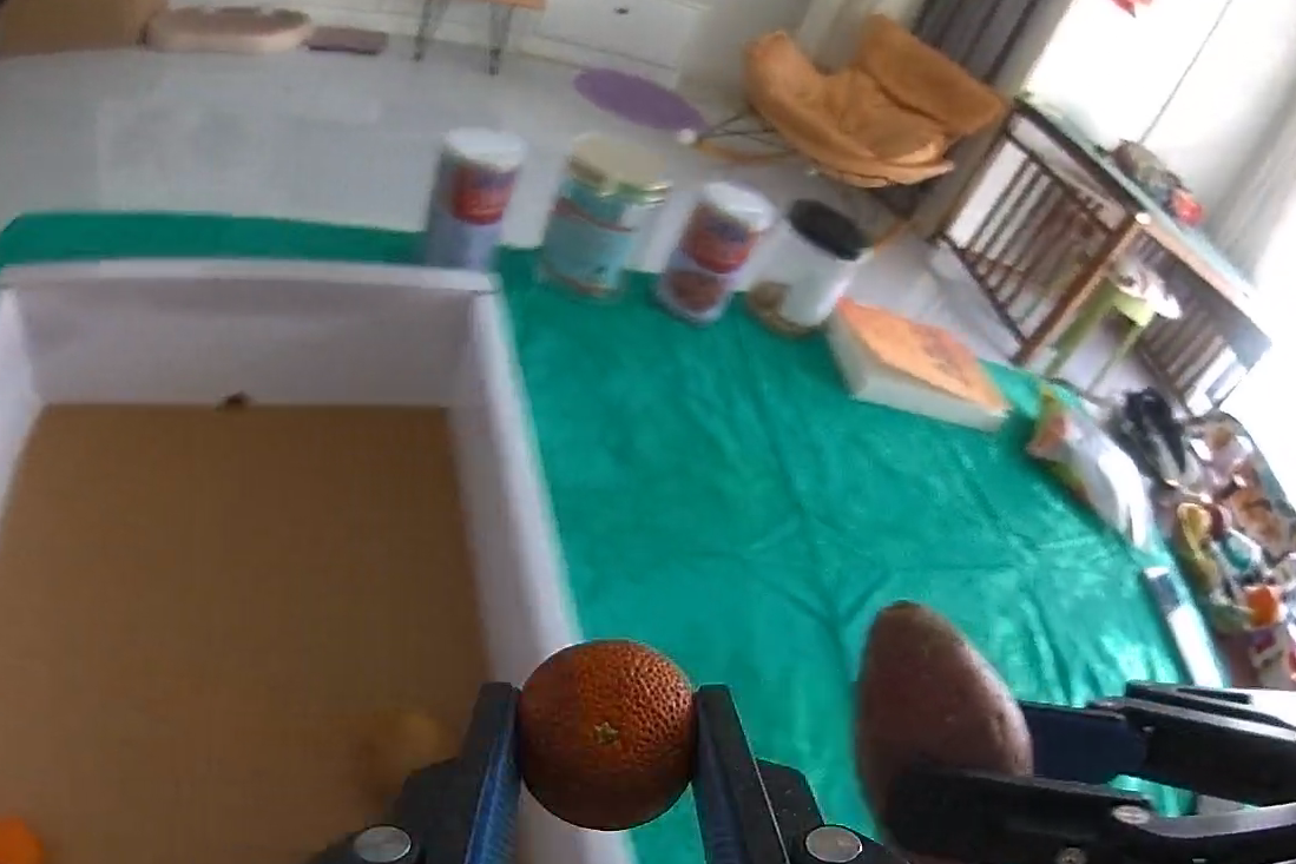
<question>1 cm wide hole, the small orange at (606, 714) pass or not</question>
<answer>no</answer>
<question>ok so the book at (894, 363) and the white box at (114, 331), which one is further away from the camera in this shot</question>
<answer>the book</answer>
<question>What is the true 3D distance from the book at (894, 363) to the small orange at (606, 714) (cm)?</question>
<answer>64 cm</answer>
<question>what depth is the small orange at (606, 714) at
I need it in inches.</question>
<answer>4 in</answer>
